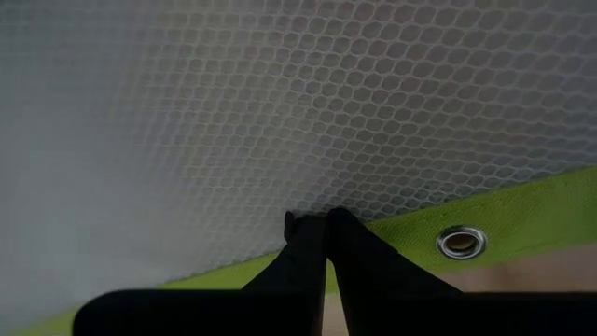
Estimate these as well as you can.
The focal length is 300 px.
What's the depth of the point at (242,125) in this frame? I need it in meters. 0.089 m
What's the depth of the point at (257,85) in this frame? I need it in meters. 0.083 m
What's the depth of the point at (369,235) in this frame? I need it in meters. 0.080 m
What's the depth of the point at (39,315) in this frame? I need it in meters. 0.153 m
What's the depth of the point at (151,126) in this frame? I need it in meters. 0.093 m
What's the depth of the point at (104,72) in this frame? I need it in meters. 0.085 m
